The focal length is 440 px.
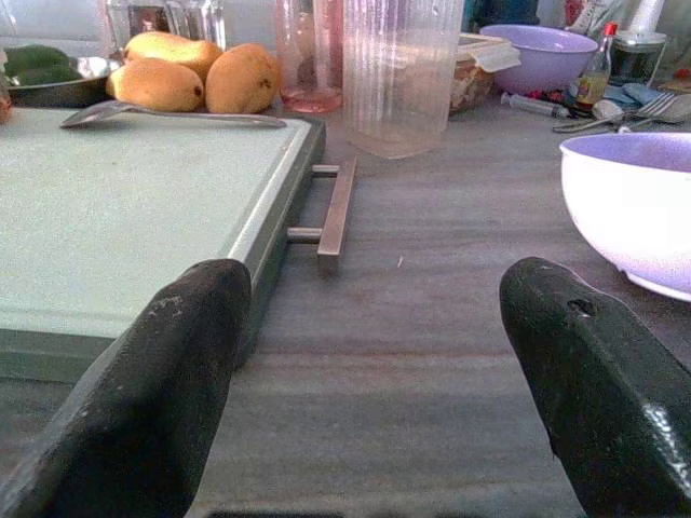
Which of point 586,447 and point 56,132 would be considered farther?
point 56,132

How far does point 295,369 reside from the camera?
172mm

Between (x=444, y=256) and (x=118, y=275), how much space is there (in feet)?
0.521

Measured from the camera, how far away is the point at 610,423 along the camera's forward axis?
2.43 inches

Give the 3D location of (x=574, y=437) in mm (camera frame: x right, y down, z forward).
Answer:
(37, 29, 71)

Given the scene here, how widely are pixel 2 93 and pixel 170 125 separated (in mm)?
143

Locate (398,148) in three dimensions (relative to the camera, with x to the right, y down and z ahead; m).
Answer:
(0.040, -0.087, 0.354)

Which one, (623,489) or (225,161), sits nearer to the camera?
(623,489)

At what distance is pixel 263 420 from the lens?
0.505 ft

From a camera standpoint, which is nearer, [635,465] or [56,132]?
[635,465]

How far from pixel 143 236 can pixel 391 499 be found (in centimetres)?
16.4

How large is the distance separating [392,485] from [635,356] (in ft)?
0.319

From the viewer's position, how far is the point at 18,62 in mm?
441

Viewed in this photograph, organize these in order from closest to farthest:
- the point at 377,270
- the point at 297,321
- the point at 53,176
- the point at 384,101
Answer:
the point at 297,321, the point at 377,270, the point at 53,176, the point at 384,101

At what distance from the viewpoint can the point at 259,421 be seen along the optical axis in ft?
0.504

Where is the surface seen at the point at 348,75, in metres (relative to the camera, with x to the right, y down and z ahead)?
(-0.001, -0.146, 0.352)

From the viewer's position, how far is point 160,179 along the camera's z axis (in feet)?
0.891

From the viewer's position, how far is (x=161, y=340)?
0.065 m

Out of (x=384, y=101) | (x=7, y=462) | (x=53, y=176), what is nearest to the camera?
(x=7, y=462)

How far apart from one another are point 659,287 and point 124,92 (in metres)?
0.439

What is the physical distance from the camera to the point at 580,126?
0.430 m

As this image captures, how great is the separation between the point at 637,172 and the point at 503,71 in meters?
0.402

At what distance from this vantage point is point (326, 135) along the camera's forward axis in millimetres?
376
